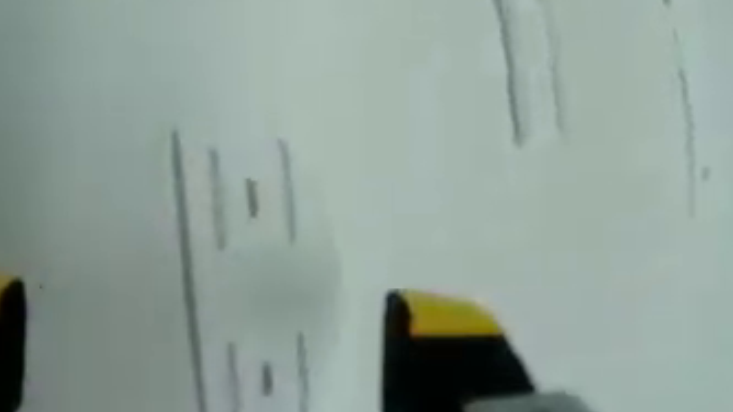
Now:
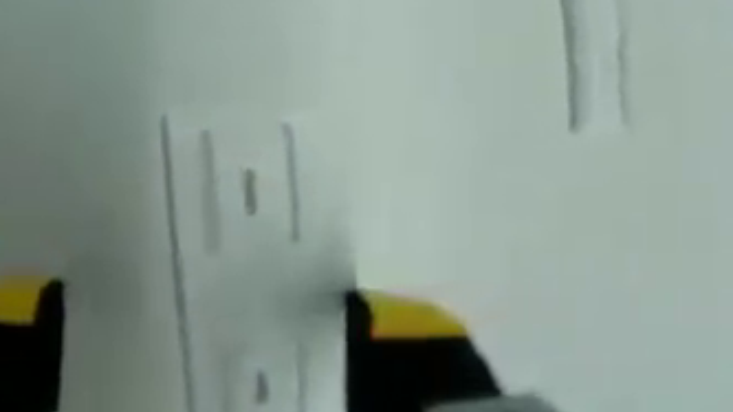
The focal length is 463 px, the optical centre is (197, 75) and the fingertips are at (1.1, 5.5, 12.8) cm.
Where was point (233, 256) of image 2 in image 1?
[240, 257]
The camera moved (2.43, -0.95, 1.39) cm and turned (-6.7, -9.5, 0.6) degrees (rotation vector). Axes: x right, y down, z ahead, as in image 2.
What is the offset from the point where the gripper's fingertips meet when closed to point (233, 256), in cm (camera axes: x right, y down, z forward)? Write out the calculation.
Match in image 1: (240, 257)
Lens distortion: small
Corrected for the turn = (240, 257) rotated by (6.7, 9.5, -0.6) degrees = (318, 200)
Shift in x = 318 - 233 = 85 px
Pixels from centre = 318 - 197 = 121 px
Depth = (focal length · move right - pixels from centre · move ahead) / shift = (463 · 2.43 - 121 · 1.39) / 85 = (1125.09 - 168.19) / 85 = 956.9 / 85 = 11.3 cm
Right of the camera ≈ 0.9 cm
Down from the camera ≈ 4.7 cm
Offset = (right, down, depth) - fingertips = (0.9, 4.7, 11.3) - (1.1, 5.5, 12.8) = (-0.2, -0.8, -1.5) cm
If I closed now, would that point be between the fingertips? yes
